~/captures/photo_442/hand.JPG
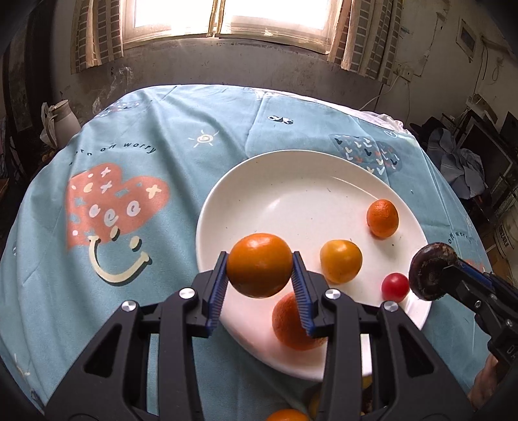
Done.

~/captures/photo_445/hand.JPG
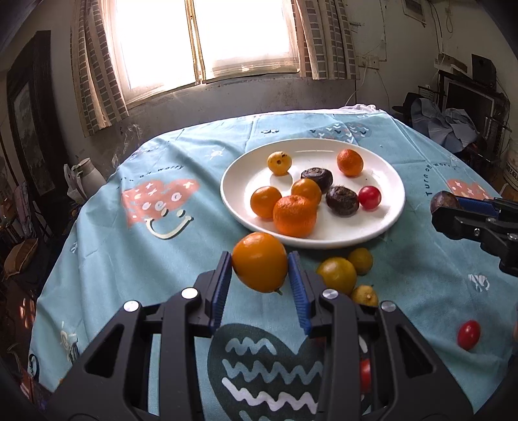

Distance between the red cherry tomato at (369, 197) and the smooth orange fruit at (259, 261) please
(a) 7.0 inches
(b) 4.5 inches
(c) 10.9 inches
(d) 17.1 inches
(a)
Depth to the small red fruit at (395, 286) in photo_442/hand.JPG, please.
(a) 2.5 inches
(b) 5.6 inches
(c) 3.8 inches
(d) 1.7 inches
(b)
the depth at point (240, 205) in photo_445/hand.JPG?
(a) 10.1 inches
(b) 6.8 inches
(a)
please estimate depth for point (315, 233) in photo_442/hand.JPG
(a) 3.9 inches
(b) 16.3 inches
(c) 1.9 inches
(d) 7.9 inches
(d)
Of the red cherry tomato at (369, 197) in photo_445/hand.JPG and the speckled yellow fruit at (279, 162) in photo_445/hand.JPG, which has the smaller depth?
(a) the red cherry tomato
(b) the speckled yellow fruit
(a)
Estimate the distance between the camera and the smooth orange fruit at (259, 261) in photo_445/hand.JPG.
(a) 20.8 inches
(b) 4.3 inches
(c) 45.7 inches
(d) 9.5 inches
(b)
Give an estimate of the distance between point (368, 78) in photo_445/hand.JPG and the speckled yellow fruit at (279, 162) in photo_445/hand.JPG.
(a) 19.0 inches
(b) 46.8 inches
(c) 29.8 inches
(b)
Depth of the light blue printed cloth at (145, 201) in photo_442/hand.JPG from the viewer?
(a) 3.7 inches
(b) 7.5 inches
(b)
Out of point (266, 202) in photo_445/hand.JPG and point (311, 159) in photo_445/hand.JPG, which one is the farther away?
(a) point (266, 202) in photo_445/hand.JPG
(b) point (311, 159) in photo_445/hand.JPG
(b)
